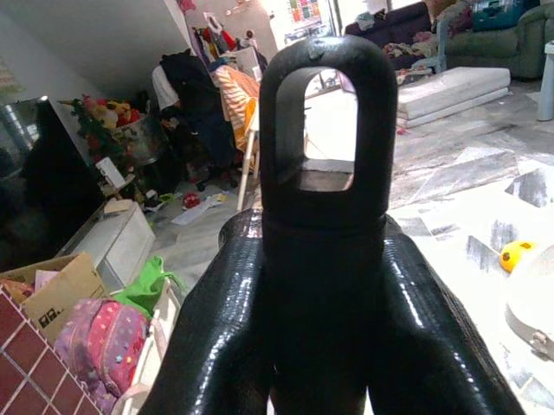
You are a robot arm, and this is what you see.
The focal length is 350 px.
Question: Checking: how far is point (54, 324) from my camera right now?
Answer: 77.0 cm.

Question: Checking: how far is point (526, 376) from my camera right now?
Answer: 87.5 cm.

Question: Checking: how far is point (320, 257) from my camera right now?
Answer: 6.0 cm.

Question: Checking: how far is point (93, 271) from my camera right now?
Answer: 92.7 cm.

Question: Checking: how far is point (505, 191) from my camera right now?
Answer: 156.6 cm.

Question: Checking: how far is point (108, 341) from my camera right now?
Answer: 72.8 cm.

